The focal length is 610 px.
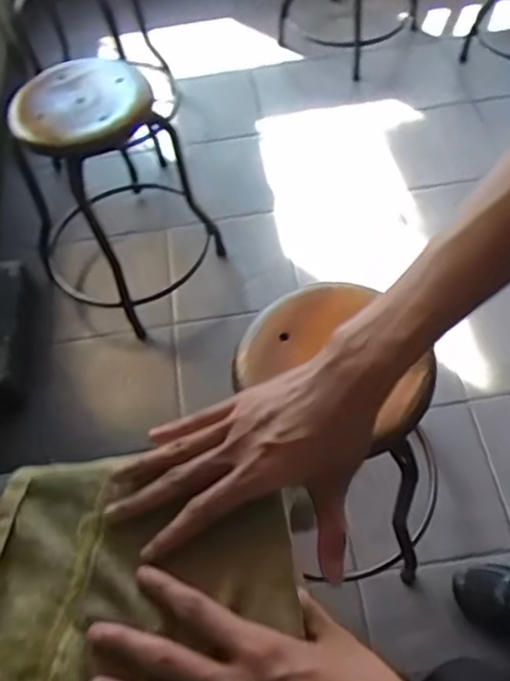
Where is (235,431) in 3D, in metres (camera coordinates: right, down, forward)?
(-0.013, 0.060, 0.403)

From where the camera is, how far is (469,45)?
1.778 m

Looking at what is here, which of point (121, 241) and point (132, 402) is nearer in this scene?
point (132, 402)

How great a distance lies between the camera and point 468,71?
173.0 centimetres

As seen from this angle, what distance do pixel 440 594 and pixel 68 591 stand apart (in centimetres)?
83.4

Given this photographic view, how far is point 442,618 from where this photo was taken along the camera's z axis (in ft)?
3.350

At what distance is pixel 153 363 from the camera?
50.82 inches

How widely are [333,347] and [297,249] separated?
1.058 m

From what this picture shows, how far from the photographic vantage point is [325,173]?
1.544m

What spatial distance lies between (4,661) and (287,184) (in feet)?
4.382

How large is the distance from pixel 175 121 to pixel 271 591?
5.314 ft

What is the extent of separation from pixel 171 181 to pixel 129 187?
0.101 metres

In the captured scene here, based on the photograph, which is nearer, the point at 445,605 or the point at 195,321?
the point at 445,605

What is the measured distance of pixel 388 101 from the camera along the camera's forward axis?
1644 millimetres

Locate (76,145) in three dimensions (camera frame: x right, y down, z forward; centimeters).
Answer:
(-29.0, -31.7, 98.2)

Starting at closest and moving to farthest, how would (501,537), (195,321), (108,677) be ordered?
1. (108,677)
2. (501,537)
3. (195,321)

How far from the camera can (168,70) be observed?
5.410ft

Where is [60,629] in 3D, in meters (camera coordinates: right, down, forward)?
(-0.115, 0.171, 0.361)

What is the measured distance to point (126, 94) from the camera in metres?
1.031

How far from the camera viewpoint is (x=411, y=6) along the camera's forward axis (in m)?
1.857

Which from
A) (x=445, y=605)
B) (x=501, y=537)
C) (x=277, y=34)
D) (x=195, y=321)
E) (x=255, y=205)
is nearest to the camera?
(x=445, y=605)

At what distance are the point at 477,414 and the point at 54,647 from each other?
103.4 centimetres
